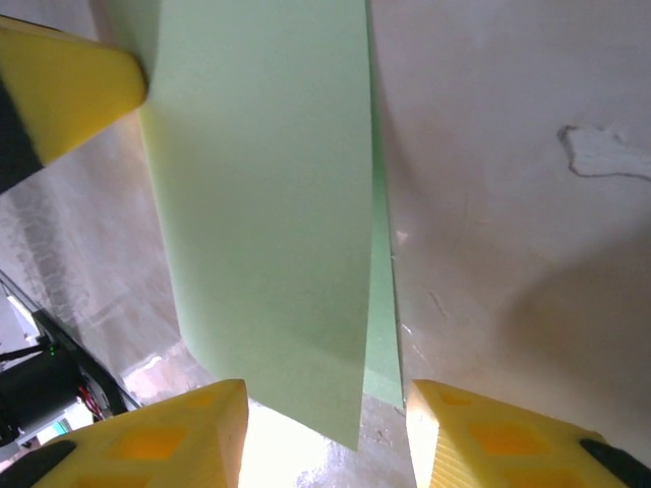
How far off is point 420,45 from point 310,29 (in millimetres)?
25

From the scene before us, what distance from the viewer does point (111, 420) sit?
71 mm

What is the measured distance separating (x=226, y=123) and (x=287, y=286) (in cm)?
5.0

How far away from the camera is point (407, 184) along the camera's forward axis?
0.266ft

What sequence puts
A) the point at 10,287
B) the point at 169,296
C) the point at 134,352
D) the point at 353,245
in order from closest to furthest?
the point at 353,245, the point at 169,296, the point at 134,352, the point at 10,287

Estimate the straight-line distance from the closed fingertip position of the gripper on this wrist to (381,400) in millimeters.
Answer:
26

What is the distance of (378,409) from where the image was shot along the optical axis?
0.380 feet

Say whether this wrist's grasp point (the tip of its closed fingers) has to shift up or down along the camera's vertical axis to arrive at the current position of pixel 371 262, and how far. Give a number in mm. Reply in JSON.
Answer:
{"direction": "up", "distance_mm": 32}

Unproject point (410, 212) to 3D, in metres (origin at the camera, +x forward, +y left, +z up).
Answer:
(0.083, -0.018, 0.007)

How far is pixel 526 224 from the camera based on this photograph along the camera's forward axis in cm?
6.9

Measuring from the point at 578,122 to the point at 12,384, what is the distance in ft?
1.527

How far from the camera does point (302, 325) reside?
12.4cm

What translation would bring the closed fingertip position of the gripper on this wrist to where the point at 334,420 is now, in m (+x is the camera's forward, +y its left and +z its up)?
(0.041, -0.002, -0.022)

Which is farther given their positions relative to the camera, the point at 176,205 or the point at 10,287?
the point at 10,287

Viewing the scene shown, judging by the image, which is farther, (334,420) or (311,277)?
(334,420)

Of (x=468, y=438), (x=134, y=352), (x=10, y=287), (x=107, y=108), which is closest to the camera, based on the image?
(x=468, y=438)

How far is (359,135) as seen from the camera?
0.084 meters

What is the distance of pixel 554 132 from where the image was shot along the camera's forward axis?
2.39 inches

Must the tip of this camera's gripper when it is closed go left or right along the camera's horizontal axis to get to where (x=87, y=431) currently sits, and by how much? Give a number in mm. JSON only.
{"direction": "left", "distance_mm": 41}

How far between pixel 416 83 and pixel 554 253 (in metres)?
0.038

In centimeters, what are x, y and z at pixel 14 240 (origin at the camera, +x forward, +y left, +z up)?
(40.8, 32.0, 0.8)

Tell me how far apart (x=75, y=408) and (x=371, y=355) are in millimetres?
434

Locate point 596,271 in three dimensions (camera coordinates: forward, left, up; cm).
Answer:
(6.4, -4.4, -0.4)

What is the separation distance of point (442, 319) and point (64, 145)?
11.1 centimetres

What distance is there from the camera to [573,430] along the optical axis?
0.219 ft

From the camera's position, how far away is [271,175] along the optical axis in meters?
0.107
